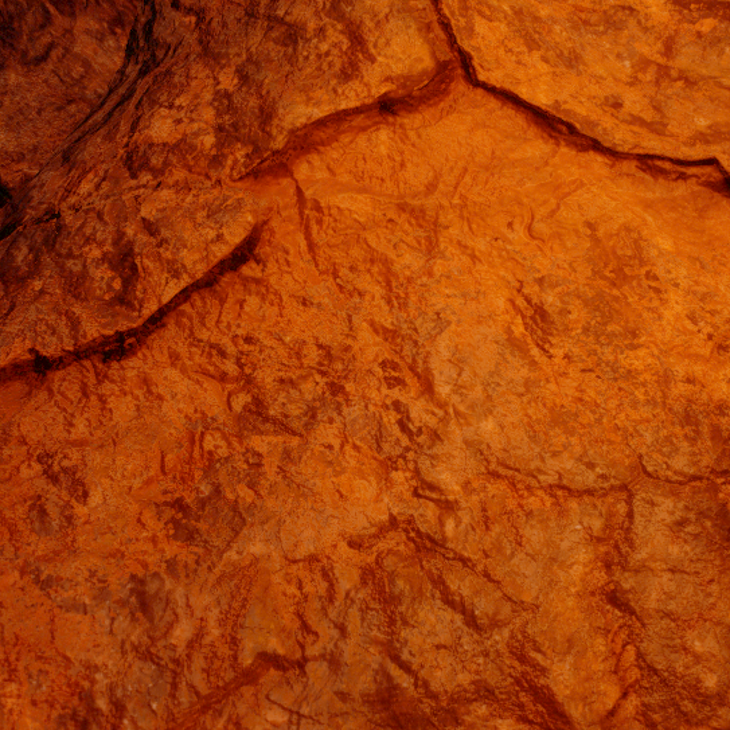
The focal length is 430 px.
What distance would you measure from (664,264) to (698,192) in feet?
0.83

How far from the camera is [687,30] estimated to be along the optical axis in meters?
1.23

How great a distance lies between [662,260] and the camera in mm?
1009

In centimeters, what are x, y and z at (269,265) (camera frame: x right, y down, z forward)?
(-22, -22, 98)

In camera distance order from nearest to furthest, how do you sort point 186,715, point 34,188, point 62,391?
point 186,715 → point 62,391 → point 34,188

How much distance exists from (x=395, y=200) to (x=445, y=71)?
1.25 feet

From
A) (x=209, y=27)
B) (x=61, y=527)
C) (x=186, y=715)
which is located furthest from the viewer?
(x=209, y=27)

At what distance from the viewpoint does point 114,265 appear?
1022 mm

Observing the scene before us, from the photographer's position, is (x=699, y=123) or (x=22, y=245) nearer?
(x=22, y=245)

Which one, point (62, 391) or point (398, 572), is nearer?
point (398, 572)

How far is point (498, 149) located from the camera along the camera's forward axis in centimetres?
108

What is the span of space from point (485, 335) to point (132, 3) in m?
1.73

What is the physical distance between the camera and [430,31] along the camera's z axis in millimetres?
1130

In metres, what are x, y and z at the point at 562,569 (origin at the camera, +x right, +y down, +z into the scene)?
(0.38, 0.39, 0.82)

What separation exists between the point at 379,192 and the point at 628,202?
59 centimetres

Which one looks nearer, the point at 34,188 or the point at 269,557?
the point at 269,557

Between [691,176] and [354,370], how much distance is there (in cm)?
98

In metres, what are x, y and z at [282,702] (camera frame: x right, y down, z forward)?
(-0.15, 0.60, 0.74)

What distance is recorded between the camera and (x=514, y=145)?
108 centimetres

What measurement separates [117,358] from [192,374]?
18 centimetres

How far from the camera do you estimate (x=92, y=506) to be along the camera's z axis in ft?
2.70

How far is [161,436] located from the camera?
0.90m

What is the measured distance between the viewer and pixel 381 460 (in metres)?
0.88
